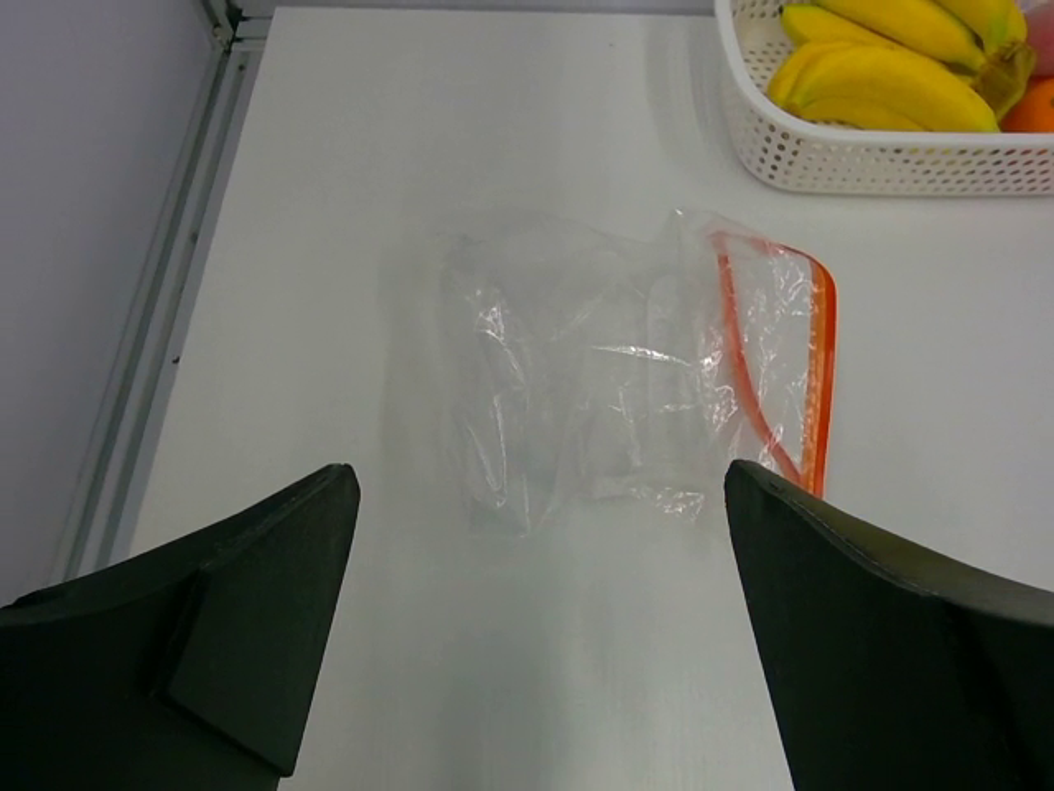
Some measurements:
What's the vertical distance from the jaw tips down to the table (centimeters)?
26.9 centimeters

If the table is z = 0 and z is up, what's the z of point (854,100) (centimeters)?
4.6 centimeters

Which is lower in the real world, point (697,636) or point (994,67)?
point (697,636)

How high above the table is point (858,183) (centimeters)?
2.3 centimeters

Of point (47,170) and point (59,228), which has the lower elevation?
point (59,228)

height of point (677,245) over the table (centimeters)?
0.0 centimeters

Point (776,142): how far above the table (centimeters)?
5.8 centimeters

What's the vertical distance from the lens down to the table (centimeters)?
41.3 centimeters

